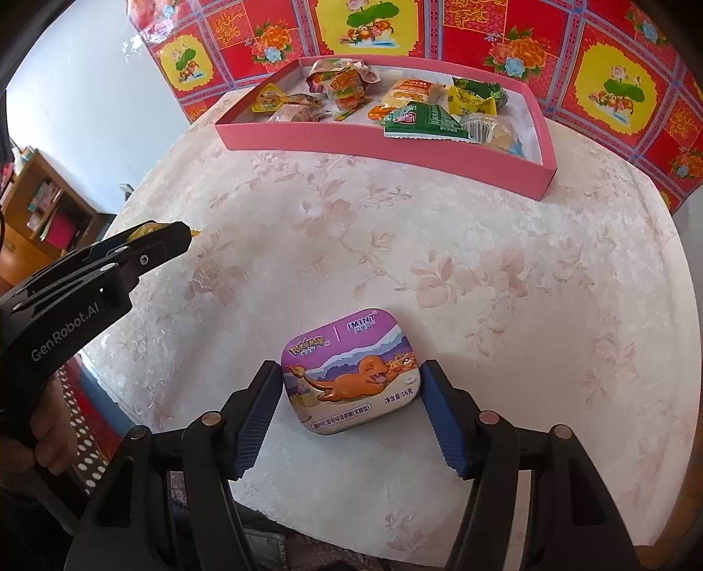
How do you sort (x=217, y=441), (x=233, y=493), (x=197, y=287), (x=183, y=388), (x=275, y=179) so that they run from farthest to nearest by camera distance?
(x=275, y=179)
(x=197, y=287)
(x=183, y=388)
(x=233, y=493)
(x=217, y=441)

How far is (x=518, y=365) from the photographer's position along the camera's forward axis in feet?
0.378

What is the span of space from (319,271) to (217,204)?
0.111 metres

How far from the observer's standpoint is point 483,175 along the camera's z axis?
0.511 feet

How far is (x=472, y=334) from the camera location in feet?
0.411

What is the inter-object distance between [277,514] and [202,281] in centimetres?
14.7

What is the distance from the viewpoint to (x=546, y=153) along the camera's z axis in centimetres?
13.9

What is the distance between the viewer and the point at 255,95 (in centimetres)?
21.4

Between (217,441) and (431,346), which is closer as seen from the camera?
(217,441)

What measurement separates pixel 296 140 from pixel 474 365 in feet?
0.645

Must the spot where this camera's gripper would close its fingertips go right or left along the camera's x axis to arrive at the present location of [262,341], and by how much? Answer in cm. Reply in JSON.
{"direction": "left", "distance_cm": 5.0}

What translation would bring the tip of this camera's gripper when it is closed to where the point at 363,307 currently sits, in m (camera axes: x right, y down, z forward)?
(0.004, -0.030, 0.009)

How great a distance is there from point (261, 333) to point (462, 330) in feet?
0.345

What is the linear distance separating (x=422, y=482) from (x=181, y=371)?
5.76 inches

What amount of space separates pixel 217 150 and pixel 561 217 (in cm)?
30.7

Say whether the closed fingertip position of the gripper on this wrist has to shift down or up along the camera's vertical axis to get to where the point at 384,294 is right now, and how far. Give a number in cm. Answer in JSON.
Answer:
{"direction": "up", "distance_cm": 3.6}

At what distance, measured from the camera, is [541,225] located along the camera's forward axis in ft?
0.474

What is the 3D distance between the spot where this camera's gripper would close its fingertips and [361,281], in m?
0.046

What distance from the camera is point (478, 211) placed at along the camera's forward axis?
0.502 ft

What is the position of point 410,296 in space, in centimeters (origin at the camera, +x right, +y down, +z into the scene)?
(3.0, 0.1, 13.7)

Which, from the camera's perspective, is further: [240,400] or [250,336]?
[250,336]

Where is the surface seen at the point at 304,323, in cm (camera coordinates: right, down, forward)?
(-2.5, 1.5, 13.9)

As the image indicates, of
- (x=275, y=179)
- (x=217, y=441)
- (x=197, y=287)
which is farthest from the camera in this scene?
(x=275, y=179)

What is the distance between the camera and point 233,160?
0.205 meters

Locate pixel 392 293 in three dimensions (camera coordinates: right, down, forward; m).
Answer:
(0.021, -0.001, 0.139)

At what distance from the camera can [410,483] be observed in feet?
0.332
